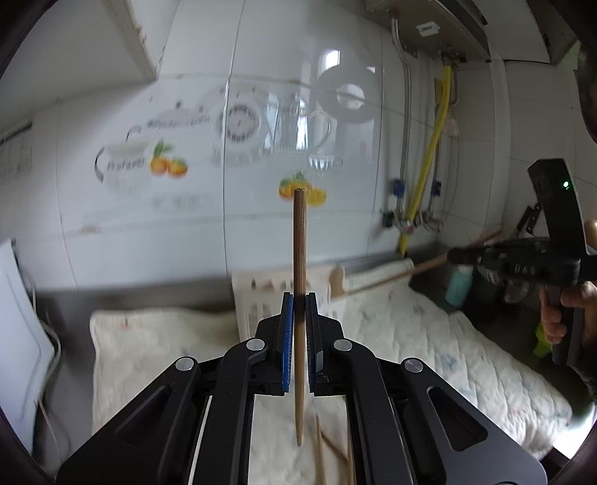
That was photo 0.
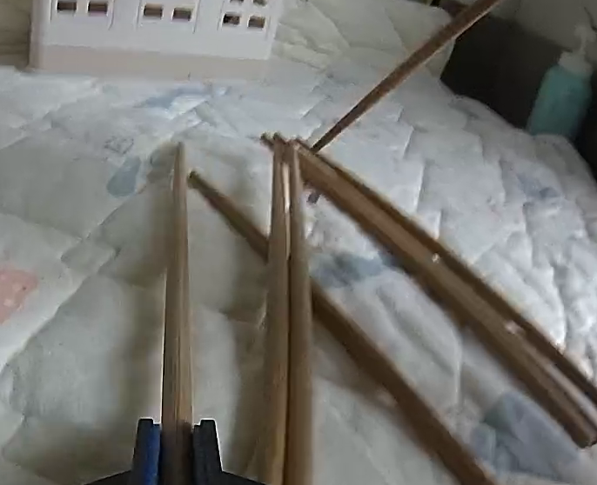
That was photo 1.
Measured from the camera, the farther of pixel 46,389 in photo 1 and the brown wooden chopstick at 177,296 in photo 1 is the brown wooden chopstick at 177,296 in photo 1.
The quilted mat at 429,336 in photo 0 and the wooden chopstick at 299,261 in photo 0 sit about 0.452 meters from each other.
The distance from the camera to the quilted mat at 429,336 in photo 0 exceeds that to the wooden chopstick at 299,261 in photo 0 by 0.291 meters.
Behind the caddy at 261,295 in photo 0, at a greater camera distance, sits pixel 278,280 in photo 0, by 0.064 meters.
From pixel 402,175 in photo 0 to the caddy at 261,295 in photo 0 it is 0.399 meters.
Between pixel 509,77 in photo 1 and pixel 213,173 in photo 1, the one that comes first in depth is pixel 213,173 in photo 1.
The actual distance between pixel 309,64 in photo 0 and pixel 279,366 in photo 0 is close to 0.466 meters.
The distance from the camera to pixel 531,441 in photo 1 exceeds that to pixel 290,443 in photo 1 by 0.033 meters.
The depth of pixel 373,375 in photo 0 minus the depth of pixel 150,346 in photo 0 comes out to -0.271 meters.
